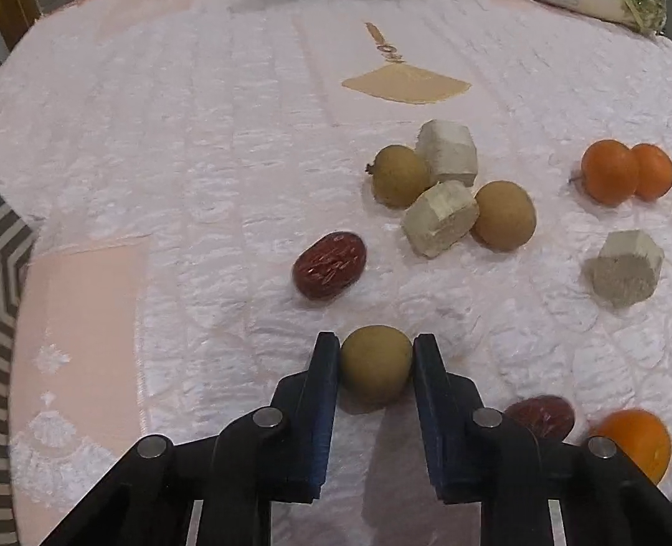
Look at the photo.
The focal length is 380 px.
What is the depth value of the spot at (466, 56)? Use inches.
Roughly 9 in.
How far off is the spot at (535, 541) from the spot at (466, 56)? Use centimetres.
About 27 cm, straight-line.
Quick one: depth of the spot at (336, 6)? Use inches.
10 in.
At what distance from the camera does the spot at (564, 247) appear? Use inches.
6 in from the camera.
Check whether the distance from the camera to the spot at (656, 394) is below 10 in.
yes
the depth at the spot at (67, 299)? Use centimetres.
The depth is 14 cm.
